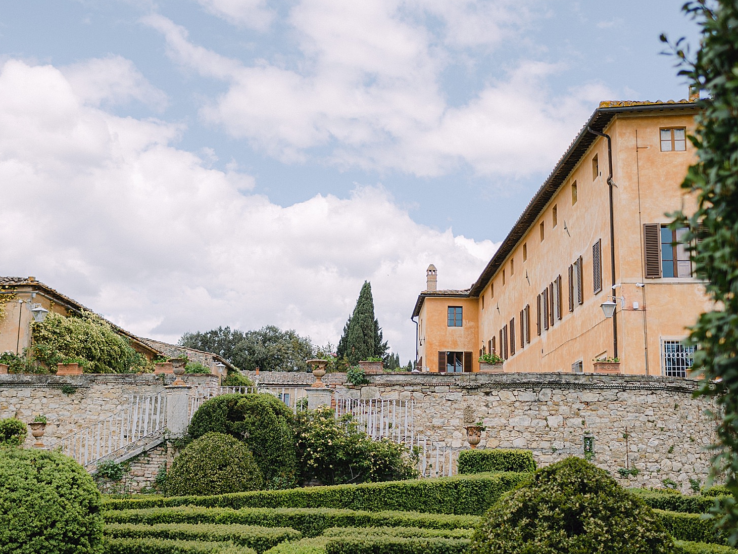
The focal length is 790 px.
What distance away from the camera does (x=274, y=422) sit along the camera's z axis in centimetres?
1459

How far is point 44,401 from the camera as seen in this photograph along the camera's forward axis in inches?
704

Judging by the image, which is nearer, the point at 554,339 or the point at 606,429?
the point at 606,429

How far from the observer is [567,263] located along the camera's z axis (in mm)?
25281

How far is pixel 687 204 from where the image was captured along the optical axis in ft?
56.1

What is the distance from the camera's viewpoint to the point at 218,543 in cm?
838

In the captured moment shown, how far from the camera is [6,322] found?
23.2 m

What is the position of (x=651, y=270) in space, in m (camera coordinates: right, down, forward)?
(7.24, -0.18, 20.56)

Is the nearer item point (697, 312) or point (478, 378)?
point (478, 378)

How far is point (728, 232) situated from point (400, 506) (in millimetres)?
9920

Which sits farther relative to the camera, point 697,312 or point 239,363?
point 239,363

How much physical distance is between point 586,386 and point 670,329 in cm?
475

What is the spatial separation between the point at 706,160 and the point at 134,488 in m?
14.2

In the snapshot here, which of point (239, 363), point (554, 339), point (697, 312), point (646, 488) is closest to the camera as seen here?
point (646, 488)

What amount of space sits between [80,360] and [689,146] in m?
17.8

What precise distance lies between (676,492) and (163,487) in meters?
8.68

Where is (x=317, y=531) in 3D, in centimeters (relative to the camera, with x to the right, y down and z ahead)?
(-67, 327, 1027)

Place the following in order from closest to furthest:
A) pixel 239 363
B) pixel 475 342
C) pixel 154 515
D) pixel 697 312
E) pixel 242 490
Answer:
pixel 154 515 < pixel 242 490 < pixel 697 312 < pixel 475 342 < pixel 239 363

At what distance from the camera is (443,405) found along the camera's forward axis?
17.4m

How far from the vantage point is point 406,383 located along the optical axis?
17.5 metres

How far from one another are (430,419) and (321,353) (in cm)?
291

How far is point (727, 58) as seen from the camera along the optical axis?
3.34 meters

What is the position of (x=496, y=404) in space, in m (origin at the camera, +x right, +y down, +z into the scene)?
(2.72, 2.73, 17.14)
